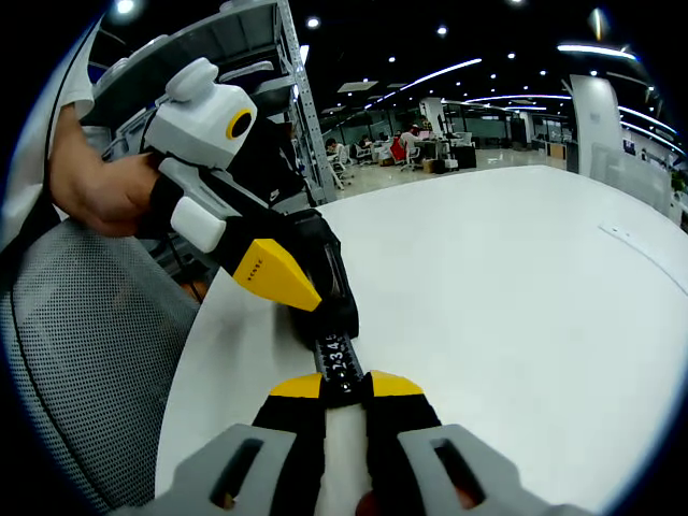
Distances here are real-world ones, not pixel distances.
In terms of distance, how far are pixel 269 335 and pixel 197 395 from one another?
84 mm

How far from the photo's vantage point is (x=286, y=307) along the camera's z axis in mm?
207

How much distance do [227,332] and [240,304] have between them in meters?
0.04

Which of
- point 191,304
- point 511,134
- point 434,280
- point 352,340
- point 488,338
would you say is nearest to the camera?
point 488,338

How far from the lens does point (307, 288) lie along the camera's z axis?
0.13 metres

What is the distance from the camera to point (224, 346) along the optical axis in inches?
6.87

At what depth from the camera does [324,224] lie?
0.15 m

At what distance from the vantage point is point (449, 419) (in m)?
0.09

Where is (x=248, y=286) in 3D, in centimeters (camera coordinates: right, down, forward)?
(-5.5, 1.2, 11.9)

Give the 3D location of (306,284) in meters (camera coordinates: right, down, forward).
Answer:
(-0.023, 0.010, 0.127)

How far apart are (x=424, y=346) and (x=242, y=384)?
5.16 inches

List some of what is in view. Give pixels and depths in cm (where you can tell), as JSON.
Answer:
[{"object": "case", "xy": [324, 274], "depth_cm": 14.5}, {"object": "mesh chair", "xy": [87, 354]}]

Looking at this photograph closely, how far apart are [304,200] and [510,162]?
4.58 metres

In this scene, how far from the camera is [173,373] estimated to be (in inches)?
6.24

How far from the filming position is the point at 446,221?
296 mm

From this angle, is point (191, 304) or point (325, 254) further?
point (191, 304)

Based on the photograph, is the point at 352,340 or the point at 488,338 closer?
the point at 488,338

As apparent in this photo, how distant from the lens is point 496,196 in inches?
13.91
